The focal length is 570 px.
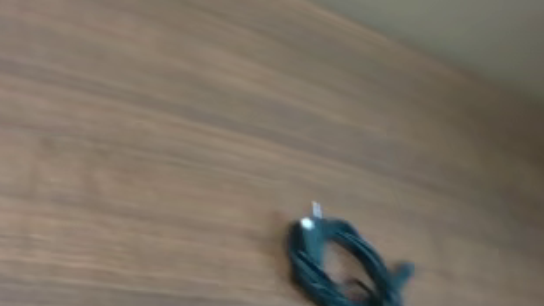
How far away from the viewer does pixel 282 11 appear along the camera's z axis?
2.057 feet

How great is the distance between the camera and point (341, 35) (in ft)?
2.191

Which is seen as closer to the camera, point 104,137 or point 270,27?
point 104,137

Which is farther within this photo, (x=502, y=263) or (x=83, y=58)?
(x=502, y=263)

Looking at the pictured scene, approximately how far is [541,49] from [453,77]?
149mm

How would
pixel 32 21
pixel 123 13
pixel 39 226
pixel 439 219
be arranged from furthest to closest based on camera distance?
pixel 439 219 > pixel 123 13 > pixel 32 21 > pixel 39 226

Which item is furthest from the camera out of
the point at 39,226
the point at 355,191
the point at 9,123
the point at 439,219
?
the point at 439,219

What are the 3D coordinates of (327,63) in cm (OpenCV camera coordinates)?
(6.0, -9.4, 61.9)

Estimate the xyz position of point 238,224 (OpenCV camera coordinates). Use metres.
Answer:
(-0.025, 0.055, 0.428)

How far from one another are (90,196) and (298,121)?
8.93 inches

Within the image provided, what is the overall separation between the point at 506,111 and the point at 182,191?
566mm

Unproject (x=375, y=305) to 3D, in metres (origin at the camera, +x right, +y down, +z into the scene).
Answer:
(0.081, 0.120, 0.436)

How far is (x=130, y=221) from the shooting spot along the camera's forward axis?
37.9 centimetres

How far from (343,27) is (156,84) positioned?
29.5 cm

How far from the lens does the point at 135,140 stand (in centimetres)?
41.9

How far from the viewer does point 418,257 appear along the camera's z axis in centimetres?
52.2

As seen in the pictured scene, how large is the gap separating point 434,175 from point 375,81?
0.128 meters

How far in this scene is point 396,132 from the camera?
62.2cm

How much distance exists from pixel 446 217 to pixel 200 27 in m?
0.310

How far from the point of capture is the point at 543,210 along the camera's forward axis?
711 millimetres

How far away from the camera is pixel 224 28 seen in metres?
0.554

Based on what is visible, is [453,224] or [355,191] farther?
[453,224]

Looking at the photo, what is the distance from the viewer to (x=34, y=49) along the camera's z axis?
0.418 metres
